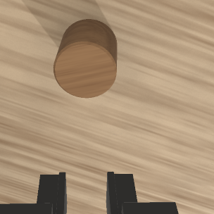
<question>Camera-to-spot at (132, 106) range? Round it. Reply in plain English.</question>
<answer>Seen from the camera, the spot at (132, 106) lies at a depth of 29 centimetres.</answer>
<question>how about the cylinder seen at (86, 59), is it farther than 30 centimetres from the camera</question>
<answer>Nope.</answer>
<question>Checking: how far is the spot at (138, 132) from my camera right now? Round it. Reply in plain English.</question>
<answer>The distance from the camera to the spot at (138, 132) is 31 centimetres.</answer>
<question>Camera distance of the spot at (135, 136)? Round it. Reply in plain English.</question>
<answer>Relative to the camera, the spot at (135, 136) sits at a depth of 31 centimetres.</answer>
